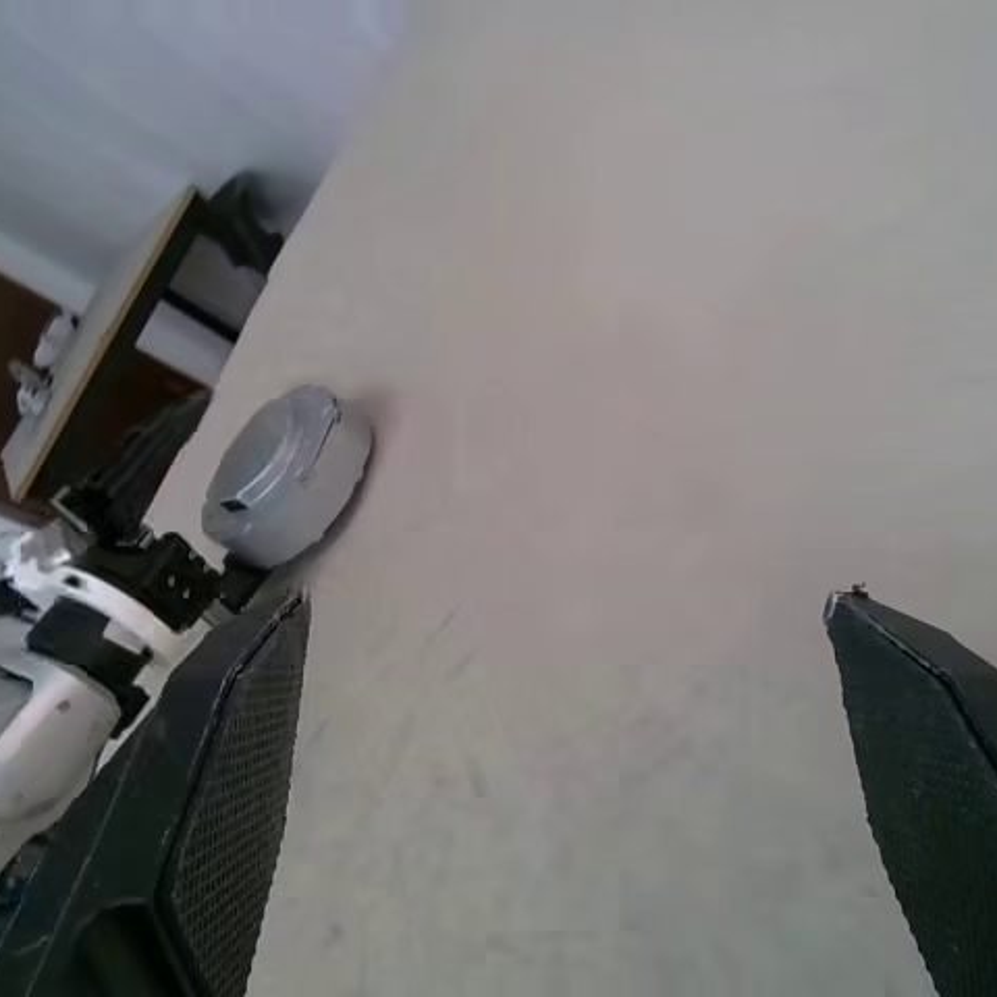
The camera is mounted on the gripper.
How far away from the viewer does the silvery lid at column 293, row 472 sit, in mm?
344 mm
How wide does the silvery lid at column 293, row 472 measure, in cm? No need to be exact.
8 cm
